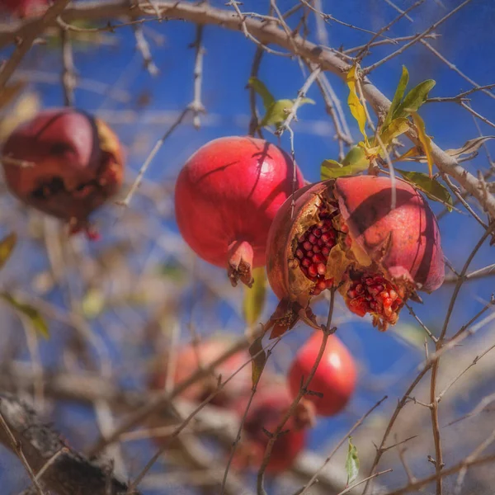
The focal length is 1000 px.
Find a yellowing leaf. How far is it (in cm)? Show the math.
Location: (355, 102)
Edges: (349, 69), (365, 142)
Span in the image = √((365 - 349)² + (142 - 69)²) = 75 px
Actual span ≈ 4.2 cm
Depth = focal length × actual span / span in the image = 1000 × 4.2 / 75 = 56.0 cm
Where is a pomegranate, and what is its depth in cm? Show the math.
Location: (352, 250)
Edges: (266, 268), (438, 230)
Span in the image = √((438 - 266)² + (268 - 230)²) = 176 px
Actual span ≈ 9.2 cm
Depth = focal length × actual span / span in the image = 1000 × 9.2 / 176 = 52.3 cm
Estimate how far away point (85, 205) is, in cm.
74.2
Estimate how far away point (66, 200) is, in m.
0.73
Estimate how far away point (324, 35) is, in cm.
67.1
